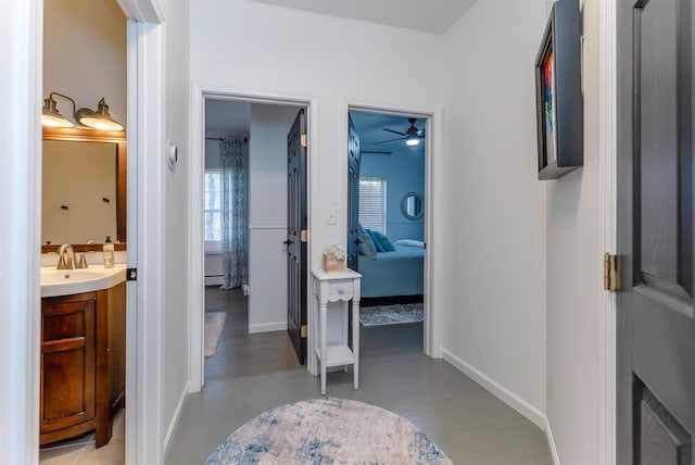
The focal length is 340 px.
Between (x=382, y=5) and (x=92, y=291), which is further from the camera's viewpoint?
(x=382, y=5)

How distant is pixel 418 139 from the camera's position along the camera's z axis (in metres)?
5.23

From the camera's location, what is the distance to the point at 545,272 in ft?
6.29

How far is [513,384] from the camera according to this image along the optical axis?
7.02 ft

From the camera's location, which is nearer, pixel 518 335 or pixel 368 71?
pixel 518 335

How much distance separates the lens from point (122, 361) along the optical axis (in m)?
2.08

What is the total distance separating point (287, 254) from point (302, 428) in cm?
261

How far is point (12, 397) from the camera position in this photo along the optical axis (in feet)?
2.09

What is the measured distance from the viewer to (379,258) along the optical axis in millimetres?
4578

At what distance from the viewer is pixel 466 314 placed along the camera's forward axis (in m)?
2.65

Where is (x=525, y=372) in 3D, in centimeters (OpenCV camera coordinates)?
(107, 84, 205)

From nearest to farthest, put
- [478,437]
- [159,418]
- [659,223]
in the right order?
[659,223] → [159,418] → [478,437]

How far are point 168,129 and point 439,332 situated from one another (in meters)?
2.51

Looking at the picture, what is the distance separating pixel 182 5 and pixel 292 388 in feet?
8.52

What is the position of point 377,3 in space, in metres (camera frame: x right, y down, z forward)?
(0.22, -1.70, 2.52)

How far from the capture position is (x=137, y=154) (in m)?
1.50

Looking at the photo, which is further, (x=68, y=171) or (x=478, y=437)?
(x=68, y=171)

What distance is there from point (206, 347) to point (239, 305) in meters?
1.60

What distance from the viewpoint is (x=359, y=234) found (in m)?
4.70

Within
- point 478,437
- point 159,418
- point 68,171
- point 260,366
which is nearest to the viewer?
point 159,418

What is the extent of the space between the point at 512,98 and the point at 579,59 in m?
0.96

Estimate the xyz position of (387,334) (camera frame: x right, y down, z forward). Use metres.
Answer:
(0.41, 1.05, 3.52)

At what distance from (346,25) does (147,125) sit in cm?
190
